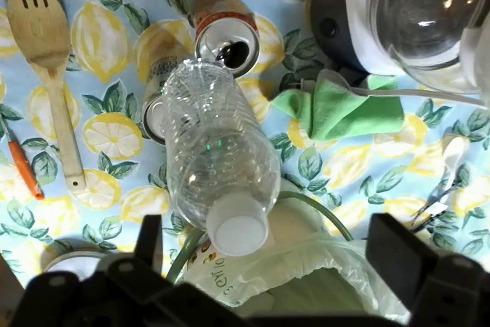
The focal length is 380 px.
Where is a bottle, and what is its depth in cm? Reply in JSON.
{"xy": [224, 166], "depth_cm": 20.3}
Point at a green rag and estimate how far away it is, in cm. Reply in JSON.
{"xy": [338, 114], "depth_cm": 47.4}
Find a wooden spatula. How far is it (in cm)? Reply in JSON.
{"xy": [36, 14], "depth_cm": 42.9}
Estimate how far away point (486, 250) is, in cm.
70.3
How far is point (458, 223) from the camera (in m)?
0.657
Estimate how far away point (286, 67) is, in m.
0.488
